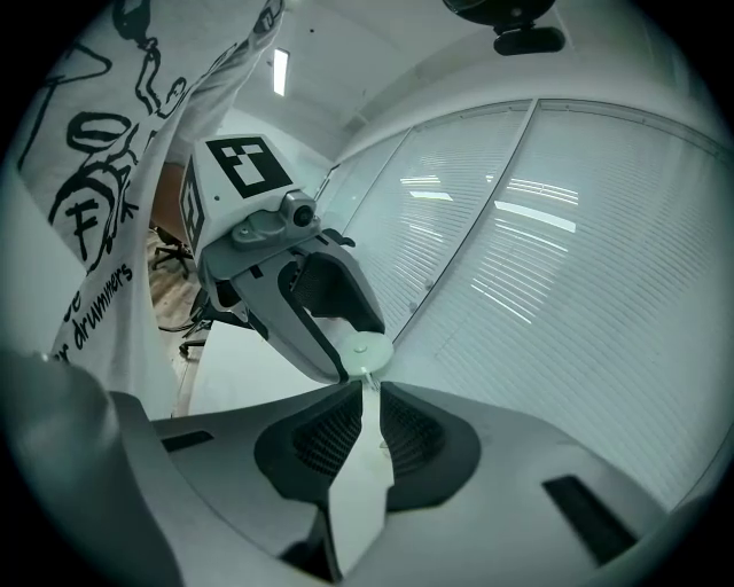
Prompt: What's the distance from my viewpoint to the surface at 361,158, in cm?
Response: 209.3 cm, roughly.

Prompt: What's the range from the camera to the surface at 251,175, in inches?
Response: About 3.8 in.

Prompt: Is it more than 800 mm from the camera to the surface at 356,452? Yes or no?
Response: No.

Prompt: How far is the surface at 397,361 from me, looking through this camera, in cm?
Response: The depth is 69.6 cm.

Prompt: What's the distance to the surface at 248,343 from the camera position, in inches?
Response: Its depth is about 19.0 in.

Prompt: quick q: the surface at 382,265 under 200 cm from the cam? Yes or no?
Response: Yes.

